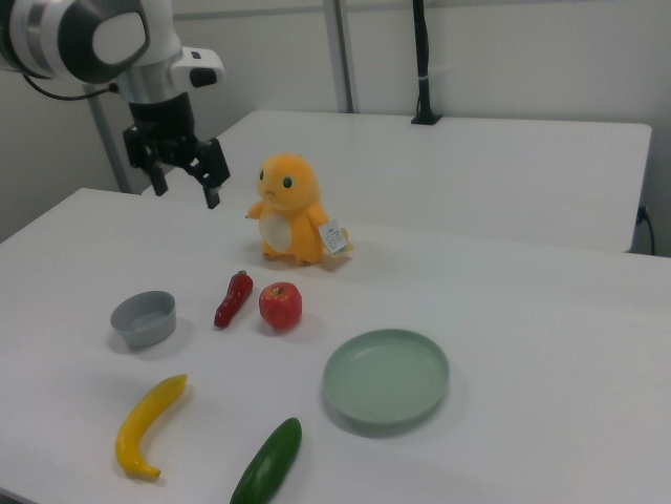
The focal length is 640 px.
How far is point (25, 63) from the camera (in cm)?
67.9
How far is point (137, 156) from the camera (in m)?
0.89
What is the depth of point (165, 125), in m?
0.80
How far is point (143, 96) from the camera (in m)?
0.77
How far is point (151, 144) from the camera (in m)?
0.86
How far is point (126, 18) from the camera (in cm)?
66.8
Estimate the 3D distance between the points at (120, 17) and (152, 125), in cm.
16.1
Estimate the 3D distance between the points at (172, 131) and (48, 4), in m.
0.21
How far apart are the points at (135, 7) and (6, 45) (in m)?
0.14
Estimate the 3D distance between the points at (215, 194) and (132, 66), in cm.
20.3
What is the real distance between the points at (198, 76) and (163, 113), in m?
0.07
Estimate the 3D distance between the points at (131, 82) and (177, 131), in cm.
8.4
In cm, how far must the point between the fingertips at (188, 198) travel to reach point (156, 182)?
5.0
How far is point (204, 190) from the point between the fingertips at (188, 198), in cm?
5.7
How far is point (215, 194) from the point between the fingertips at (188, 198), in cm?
6.0
